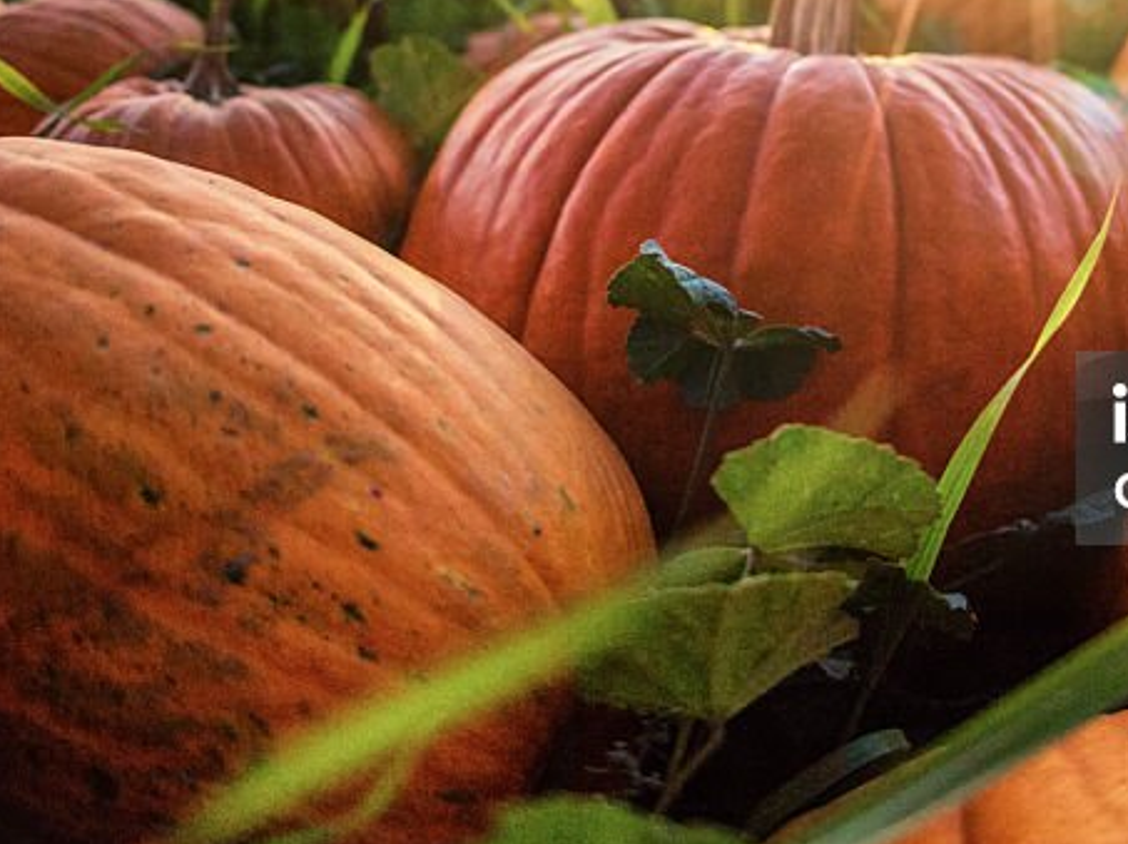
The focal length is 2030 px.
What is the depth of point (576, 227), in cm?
105.2
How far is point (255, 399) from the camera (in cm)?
74.4
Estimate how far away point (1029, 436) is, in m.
1.04
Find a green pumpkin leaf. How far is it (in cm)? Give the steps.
Position in the image: (720, 646)
Edge pixels: (581, 688), (850, 593)
Apparent size = √((850 - 581)² + (688 - 593)²) = 285 px
Actual size ≈ 9.5 cm
Distance from the camera = focal length × actual size / apparent size = 2030 × 9.5 / 285 = 67.7 cm
